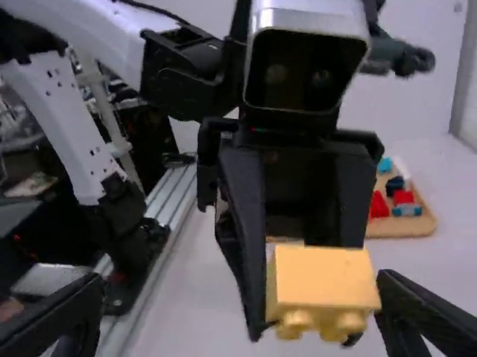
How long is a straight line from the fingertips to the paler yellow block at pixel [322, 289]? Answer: about 2.5 cm
